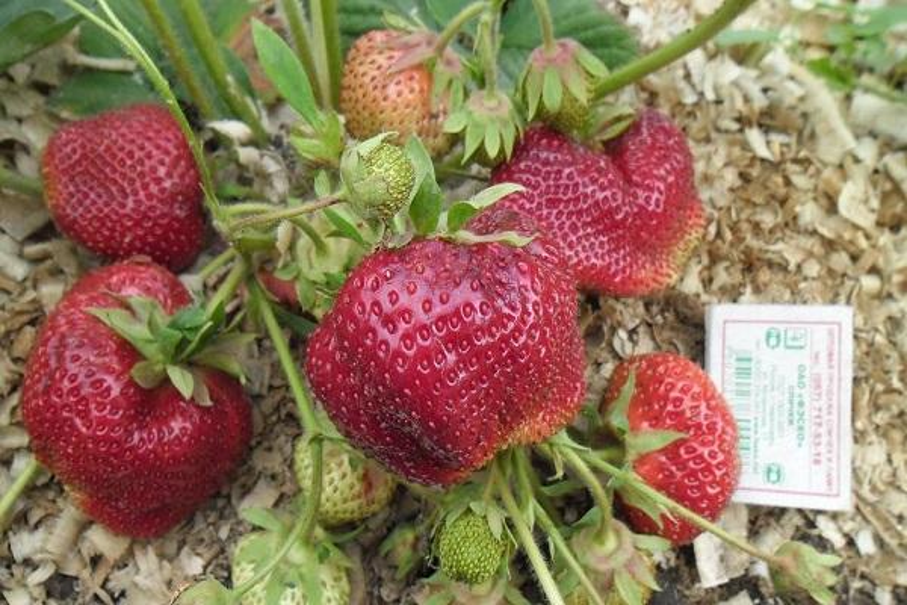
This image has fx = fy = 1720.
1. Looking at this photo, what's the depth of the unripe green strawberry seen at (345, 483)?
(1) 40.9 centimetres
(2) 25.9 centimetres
1
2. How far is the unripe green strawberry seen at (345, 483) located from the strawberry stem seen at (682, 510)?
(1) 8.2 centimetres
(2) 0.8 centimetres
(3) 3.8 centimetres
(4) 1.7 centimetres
1
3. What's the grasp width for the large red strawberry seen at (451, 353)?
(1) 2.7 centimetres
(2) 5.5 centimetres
2
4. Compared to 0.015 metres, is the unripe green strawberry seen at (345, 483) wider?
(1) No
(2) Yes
2
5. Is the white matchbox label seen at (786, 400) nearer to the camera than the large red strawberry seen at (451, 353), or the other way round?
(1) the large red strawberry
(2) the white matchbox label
1
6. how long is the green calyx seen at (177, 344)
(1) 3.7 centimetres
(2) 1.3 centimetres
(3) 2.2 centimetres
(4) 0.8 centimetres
1
